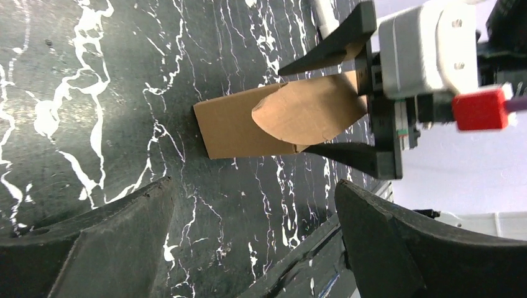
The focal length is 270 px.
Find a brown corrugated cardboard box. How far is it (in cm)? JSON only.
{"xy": [277, 118], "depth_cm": 17.9}
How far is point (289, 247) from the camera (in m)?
0.346
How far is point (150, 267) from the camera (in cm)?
11.6
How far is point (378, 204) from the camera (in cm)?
10.2
